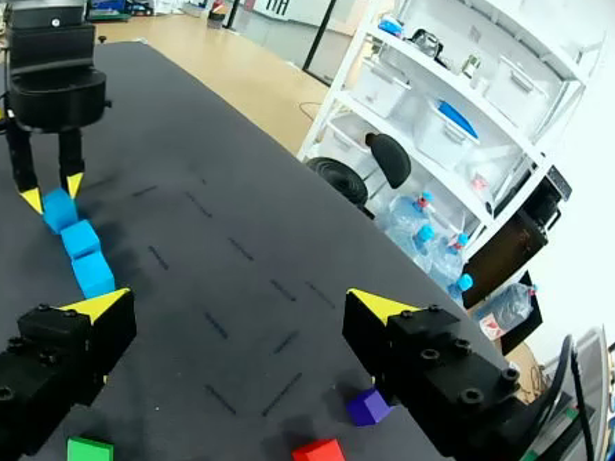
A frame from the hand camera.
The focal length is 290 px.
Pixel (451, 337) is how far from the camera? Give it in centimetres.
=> About 7.6 centimetres
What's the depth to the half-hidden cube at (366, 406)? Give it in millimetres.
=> About 234 millimetres
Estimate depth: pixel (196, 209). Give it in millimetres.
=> About 326 millimetres
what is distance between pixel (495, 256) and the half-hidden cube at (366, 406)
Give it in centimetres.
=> About 153.2 centimetres
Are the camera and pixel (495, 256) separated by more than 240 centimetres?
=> No
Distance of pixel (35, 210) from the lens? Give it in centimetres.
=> About 21.1 centimetres
